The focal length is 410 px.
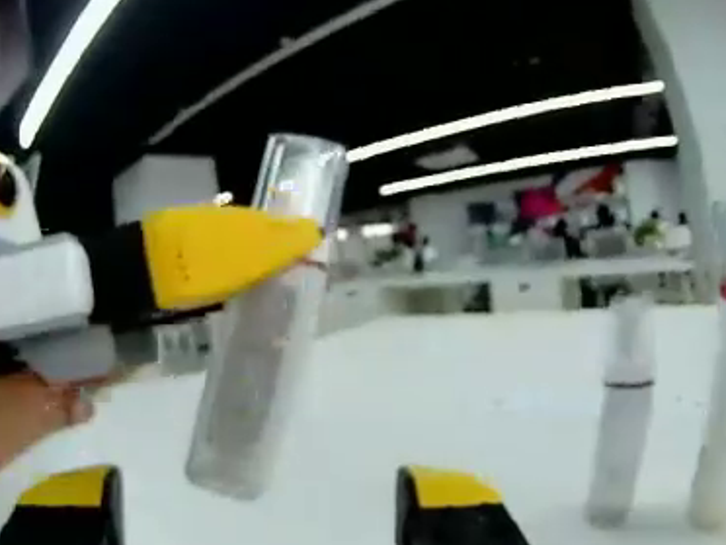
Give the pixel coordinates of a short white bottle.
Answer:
[619,411]

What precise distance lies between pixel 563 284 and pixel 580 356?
1.769 m

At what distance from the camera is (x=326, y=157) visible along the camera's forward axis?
0.444 ft

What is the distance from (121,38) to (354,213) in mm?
3434

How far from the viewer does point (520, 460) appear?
0.276 m

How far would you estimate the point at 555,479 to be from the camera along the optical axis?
0.780 ft

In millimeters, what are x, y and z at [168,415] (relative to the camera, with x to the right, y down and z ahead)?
(-224, 170, 431)

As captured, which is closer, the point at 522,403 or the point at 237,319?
the point at 237,319

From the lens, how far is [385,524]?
214 millimetres

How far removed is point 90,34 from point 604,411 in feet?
9.697

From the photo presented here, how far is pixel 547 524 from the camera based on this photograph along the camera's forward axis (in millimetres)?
190

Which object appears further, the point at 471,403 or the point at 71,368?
the point at 471,403

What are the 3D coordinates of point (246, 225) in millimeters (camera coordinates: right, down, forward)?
(-30, -13, 107)

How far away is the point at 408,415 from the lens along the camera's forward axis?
40.3 centimetres

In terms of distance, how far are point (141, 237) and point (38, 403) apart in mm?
102

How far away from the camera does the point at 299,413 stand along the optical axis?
1.410 feet

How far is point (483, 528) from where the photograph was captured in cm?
7.6

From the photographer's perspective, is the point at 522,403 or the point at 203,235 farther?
the point at 522,403
